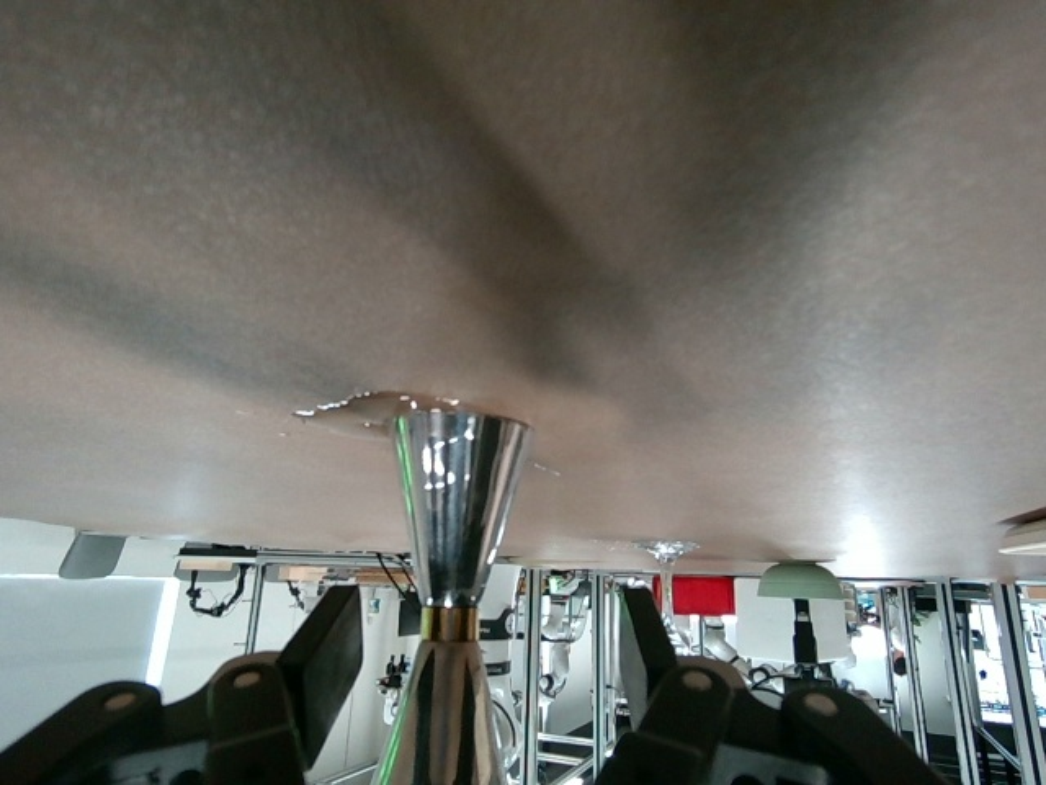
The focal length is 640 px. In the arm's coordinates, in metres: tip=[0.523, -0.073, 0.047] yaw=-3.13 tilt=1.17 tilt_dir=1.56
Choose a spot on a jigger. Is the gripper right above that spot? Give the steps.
Jigger: pixel (456, 509)
Where the gripper would land: (488, 639)
Error right in the picture ≈ -0.009 m
Error up in the picture ≈ 0.010 m
Picture right, in the arm's axes = (cos(yaw), sin(yaw)) = (cos(-3.13), sin(-3.13)) = (-1.000, -0.012)
Picture up, in the arm's axes = (-sin(yaw), cos(yaw)) = (0.012, -1.000)
Move = error right · picture right + error up · picture up = -0.009 · (-1.000, -0.012) + 0.010 · (0.012, -1.000) = (0.009, -0.010) m
Target = tip + move = (0.523, -0.073) + (0.009, -0.010) = (0.532, -0.083) m
Distance to move = √(0.009² + (-0.010)²) = 0.013 m
Lined up (within 0.02 m)? 0.013 < 0.02, so yes
